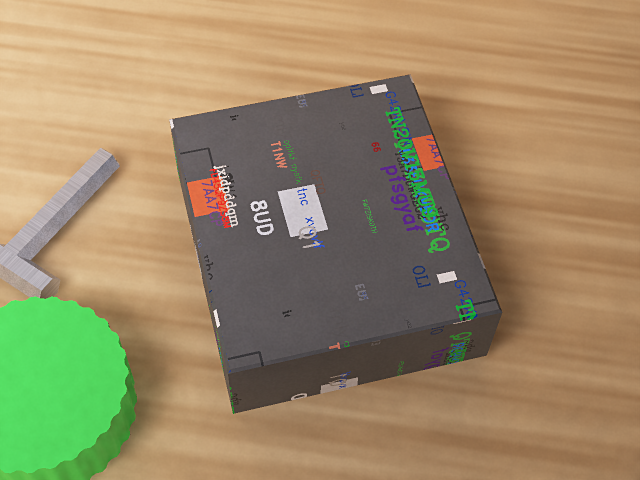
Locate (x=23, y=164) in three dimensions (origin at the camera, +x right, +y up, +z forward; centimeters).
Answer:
(-9.4, 2.4, 34.1)

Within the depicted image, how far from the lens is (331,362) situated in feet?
0.935

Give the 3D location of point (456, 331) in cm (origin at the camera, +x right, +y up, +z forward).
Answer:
(3.7, -2.5, 28.9)

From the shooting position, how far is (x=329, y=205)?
30.1 centimetres

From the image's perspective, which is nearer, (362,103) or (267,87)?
(362,103)

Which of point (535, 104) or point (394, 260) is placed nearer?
point (394, 260)

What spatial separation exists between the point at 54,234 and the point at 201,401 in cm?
7.0

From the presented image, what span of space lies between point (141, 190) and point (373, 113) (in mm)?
78

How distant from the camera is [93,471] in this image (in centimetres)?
28.7

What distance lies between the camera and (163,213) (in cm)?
33.3

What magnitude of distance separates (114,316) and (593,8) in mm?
201

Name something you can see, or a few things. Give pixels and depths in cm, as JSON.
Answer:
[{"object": "hex key", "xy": [49, 225], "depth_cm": 32.1}]

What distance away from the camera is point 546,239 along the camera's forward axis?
331mm

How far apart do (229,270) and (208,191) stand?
27mm

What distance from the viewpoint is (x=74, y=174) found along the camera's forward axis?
32.9 centimetres

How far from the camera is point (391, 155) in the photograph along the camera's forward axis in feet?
1.019

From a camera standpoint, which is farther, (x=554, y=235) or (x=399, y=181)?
(x=554, y=235)

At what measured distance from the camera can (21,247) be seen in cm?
31.5
